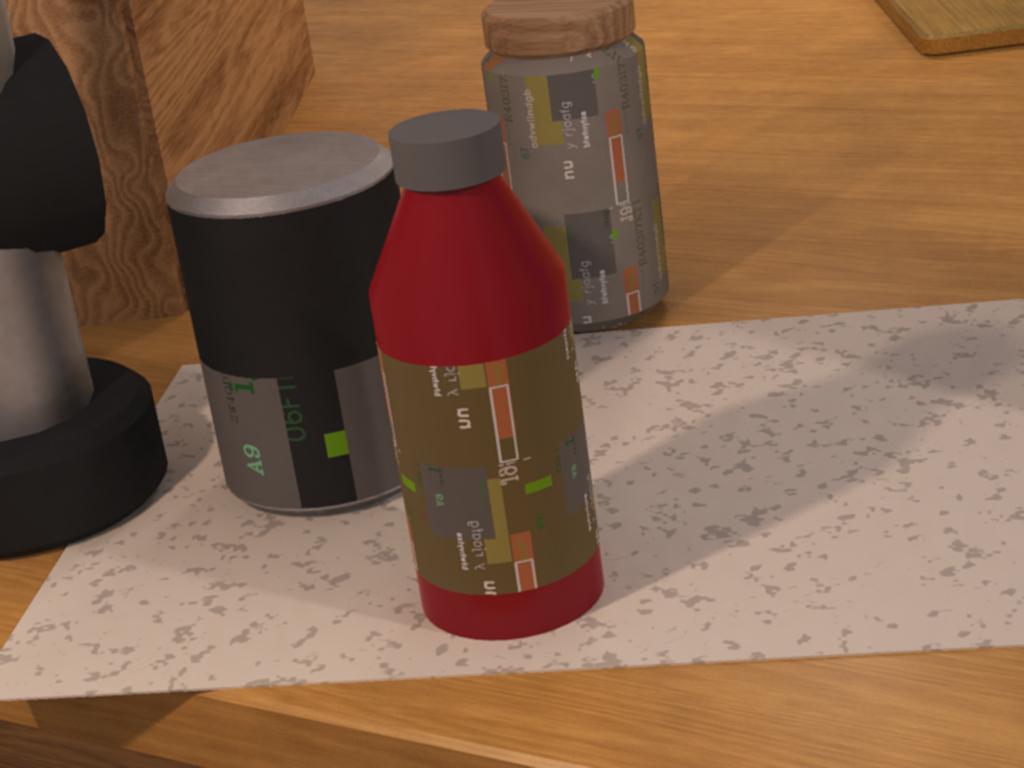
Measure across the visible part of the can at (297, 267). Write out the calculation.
Real size ≈ 12.6 cm
Edges: (270, 137), (349, 510)
Size in pixels = √((349 - 270)² + (510 - 137)²) = 381 px
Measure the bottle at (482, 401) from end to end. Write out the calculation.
Real size ≈ 14.8 cm
Edges: (444, 111), (514, 638)
Size in pixels = √((514 - 444)² + (638 - 111)²) = 532 px
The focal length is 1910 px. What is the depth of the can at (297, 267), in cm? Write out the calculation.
Distance = focal length · real size / size in pixels = 1910 · 12.6 / 381 = 63.2 cm
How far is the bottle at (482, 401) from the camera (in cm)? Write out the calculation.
Distance = focal length · real size / size in pixels = 1910 · 14.8 / 532 = 53.1 cm
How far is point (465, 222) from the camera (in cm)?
50.0
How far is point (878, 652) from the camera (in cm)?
50.9
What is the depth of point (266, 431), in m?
0.610
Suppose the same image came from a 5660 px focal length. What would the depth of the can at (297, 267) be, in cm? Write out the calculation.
Distance = focal length · real size / size in pixels = 5660 · 12.6 / 381 = 187.2 cm
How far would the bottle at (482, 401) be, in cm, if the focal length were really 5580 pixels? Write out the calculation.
Distance = focal length · real size / size in pixels = 5580 · 14.8 / 532 = 155.2 cm
